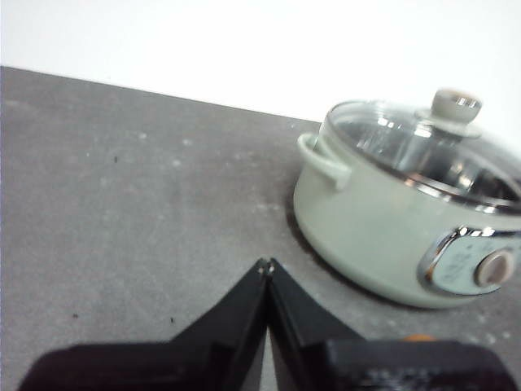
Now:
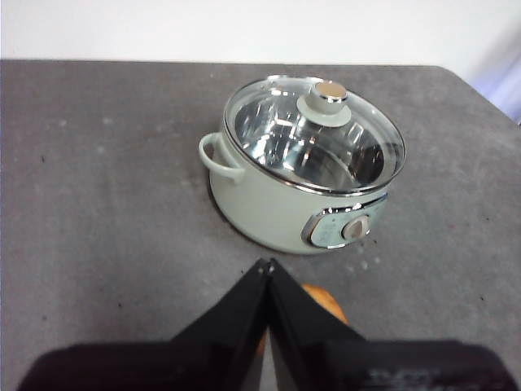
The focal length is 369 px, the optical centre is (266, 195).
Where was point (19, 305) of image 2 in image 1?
[48, 293]
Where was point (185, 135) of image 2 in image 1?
[263, 166]
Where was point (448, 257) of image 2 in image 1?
out of view
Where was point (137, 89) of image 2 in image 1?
[219, 124]
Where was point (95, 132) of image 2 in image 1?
[173, 148]
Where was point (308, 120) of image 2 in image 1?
[429, 126]
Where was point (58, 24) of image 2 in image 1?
[157, 56]
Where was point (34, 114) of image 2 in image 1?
[116, 124]
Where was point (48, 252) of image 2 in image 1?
[99, 244]
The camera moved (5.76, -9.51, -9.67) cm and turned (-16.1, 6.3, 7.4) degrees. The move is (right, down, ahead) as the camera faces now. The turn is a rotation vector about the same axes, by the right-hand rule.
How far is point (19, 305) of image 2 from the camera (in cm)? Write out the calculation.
Same point in image 1: (48, 293)
Lens distortion: small
With the camera's turn undone = (48, 293) rotated by (16.1, -6.3, -7.4) degrees = (10, 221)
Parallax in y = 221 - 305 = -84 px
Pixels from centre = 221 - 195 = 26 px
Depth = (focal length × move down - pixels from centre × move ahead) / parallax = (369 × (-9.51) - 26 × (-9.67)) / (-84) = (-3509.19 - (-251.42)) / (-84) = -3257.77 / (-84) = 38.8 cm
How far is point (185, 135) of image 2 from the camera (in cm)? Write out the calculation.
Same point in image 1: (263, 166)
Lens distortion: small
With the camera's turn undone = (263, 166) rotated by (16.1, -6.3, -7.4) degrees = (209, 59)
Parallax in y = 59 - 135 = -76 px
Pixels from centre = 59 - 195 = -136 px
Depth = (focal length × move down - pixels from centre × move ahead) / parallax = (369 × (-9.51) - (-136) × (-9.67)) / (-76) = (-3509.19 - 1315.12) / (-76) = -4824.31 / (-76) = 63.5 cm
